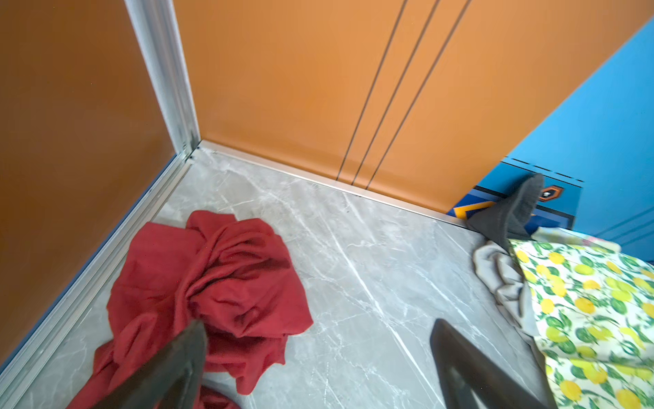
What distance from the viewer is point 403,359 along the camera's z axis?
0.343 metres

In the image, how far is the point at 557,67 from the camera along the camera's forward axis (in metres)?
0.324

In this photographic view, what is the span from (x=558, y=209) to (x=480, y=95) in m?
0.336

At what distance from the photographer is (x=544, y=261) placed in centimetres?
43.8

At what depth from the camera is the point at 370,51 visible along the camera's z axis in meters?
0.341

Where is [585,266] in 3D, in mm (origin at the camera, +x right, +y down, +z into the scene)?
(447, 100, 416)

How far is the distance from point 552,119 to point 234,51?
518mm

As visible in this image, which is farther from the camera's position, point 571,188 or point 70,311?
point 571,188

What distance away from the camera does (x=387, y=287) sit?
40.0 cm

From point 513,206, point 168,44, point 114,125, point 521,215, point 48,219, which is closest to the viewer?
point 48,219

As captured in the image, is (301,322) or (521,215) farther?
(521,215)

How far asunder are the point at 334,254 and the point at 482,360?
0.342m

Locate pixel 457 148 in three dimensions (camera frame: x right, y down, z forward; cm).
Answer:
(24.3, -9.8, 43.7)

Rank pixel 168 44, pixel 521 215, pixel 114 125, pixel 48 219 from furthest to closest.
pixel 521 215 > pixel 168 44 > pixel 114 125 > pixel 48 219

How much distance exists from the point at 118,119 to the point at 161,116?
0.094 metres

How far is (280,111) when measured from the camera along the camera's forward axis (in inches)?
17.05

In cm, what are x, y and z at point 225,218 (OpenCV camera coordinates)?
(-17.1, 2.2, 38.3)

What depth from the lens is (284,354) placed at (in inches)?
12.14

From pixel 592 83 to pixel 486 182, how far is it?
7.66 inches

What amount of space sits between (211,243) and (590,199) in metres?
0.691

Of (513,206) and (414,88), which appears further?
(513,206)

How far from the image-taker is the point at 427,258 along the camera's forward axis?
454 mm

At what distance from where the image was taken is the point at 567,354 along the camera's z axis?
363 mm
